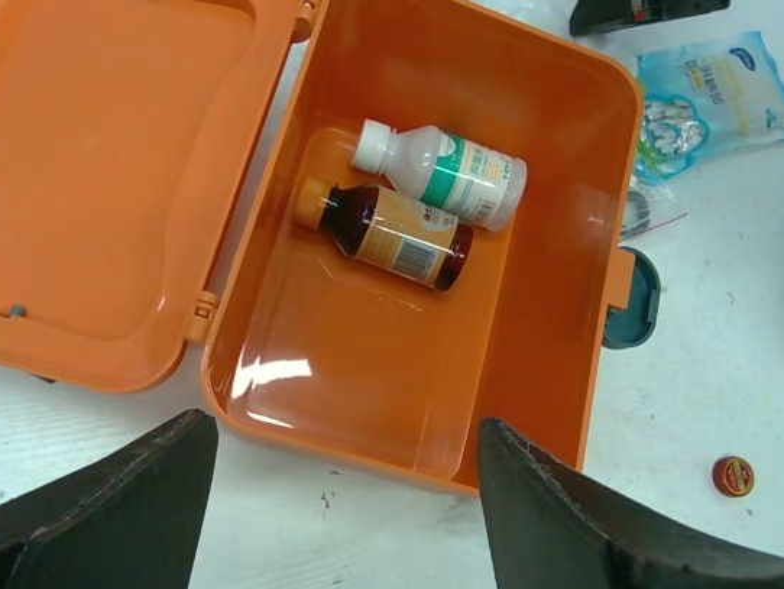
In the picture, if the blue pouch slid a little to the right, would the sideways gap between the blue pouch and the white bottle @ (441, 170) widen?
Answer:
Yes.
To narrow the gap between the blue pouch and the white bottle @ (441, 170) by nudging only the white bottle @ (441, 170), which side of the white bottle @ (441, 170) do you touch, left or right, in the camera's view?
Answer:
Left.
